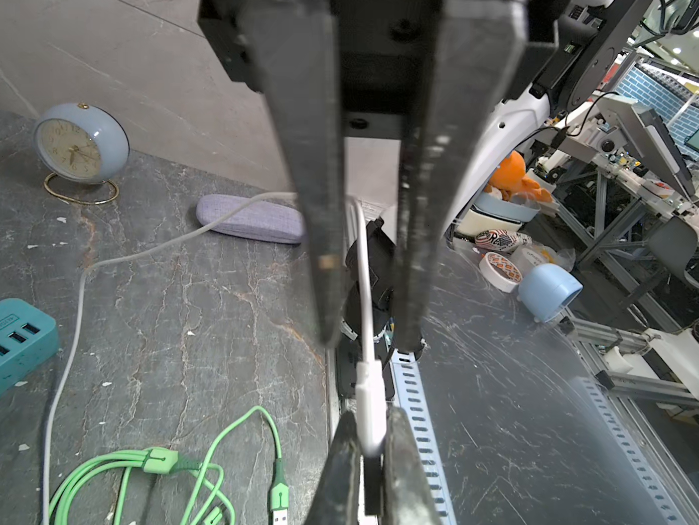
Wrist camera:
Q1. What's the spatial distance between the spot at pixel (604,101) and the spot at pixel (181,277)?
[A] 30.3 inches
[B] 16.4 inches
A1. [A]

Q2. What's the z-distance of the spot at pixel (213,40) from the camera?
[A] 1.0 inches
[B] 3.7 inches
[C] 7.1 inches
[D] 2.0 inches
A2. [B]

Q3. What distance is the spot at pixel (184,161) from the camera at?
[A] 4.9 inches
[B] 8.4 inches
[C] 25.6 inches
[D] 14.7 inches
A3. [C]

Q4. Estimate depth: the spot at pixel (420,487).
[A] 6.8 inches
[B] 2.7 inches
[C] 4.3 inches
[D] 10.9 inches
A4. [B]

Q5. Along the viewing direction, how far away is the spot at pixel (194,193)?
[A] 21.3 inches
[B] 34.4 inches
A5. [A]

